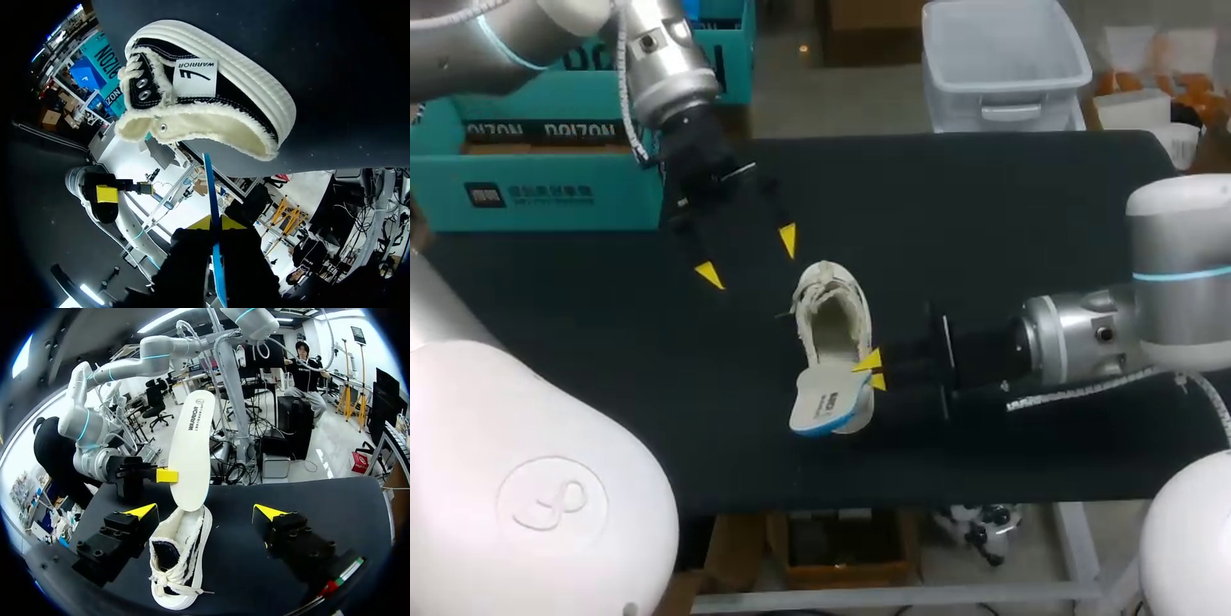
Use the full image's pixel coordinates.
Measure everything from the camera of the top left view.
From the insole at pixel column 214, row 212 to the surface at column 162, row 241 it is 298.1cm.
Along the camera's viewing axis, the surface at column 321, row 227 is 75.2cm out.
Of the surface at column 275, row 206 and the insole at pixel column 214, row 212, the one farther from the camera is the surface at column 275, row 206.
Measured from the camera, the shoe at pixel column 211, row 97 is 9.5cm away.
The real-world distance between the surface at column 301, row 215 and the shoe at pixel column 211, row 97 is approximately 331.2cm.
Measured from the camera, the surface at column 133, row 104 is 8.9cm away.
From the camera's viewpoint, the farther of the surface at column 230, row 87 and the surface at column 301, row 215 is the surface at column 301, row 215.
The camera sees the surface at column 306, row 119 at a depth of 10.3cm.
